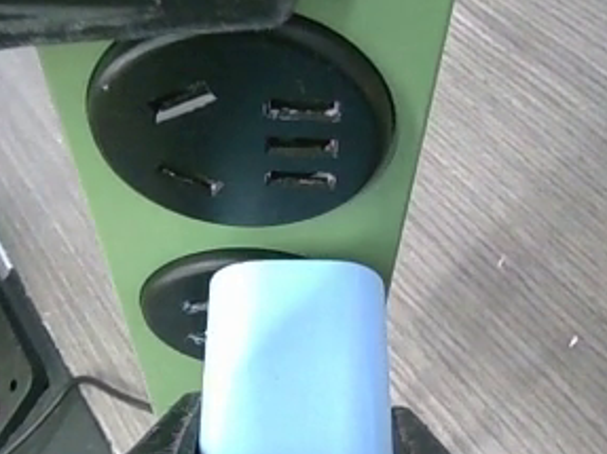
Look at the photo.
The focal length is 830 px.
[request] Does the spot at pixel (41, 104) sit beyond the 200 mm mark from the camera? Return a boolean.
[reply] True
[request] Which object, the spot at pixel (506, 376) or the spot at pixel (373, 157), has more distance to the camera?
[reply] The spot at pixel (506, 376) is deeper.
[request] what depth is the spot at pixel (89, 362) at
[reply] Its depth is about 373 mm.
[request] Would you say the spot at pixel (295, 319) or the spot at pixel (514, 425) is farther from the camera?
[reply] The spot at pixel (514, 425) is more distant.
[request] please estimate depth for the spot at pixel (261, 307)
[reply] Close to 129 mm.
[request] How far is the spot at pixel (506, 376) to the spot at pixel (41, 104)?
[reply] roughly 293 mm
